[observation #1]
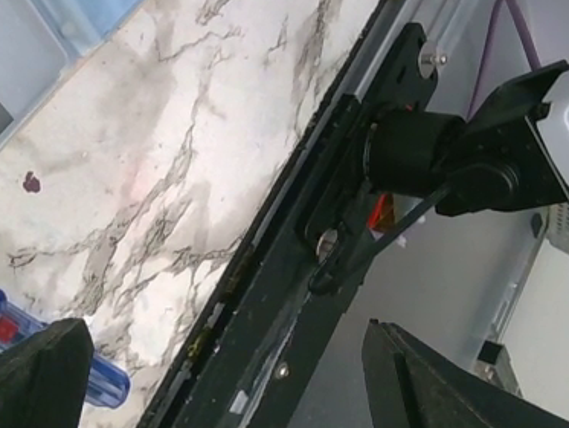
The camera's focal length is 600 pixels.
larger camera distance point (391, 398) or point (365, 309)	point (365, 309)
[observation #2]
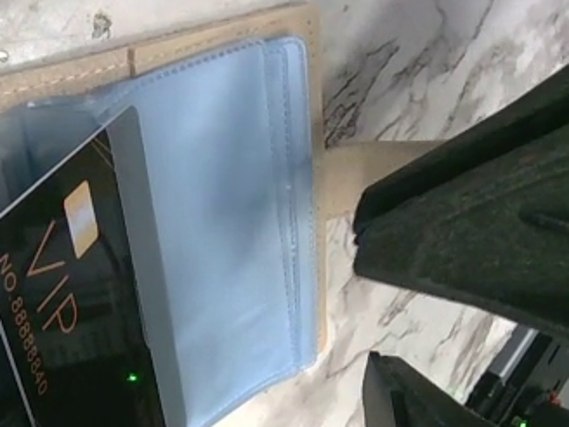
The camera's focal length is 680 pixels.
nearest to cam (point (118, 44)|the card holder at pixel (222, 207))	point (118, 44)
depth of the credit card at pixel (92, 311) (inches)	4.8
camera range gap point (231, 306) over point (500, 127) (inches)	0.9
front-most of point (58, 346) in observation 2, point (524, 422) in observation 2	point (58, 346) in observation 2
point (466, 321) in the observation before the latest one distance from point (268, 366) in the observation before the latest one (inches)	16.0
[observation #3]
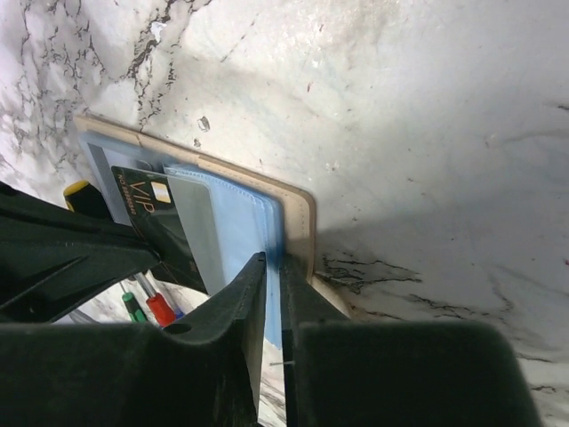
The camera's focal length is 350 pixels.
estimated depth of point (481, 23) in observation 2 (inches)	9.7
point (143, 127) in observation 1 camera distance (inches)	11.7
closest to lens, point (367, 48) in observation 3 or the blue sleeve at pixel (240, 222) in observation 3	point (367, 48) in observation 3
